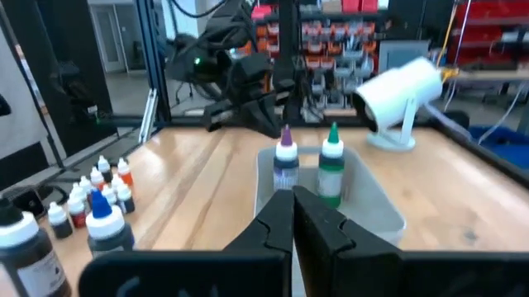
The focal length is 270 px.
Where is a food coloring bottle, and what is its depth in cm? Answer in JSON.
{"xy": [331, 166], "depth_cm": 34.9}
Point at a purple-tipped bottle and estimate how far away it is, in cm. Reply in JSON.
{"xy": [285, 159], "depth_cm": 34.2}
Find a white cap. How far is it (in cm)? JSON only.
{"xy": [105, 227], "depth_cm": 22.5}
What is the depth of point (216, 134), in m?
0.689
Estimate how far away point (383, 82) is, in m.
0.547
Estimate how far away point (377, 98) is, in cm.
53.5
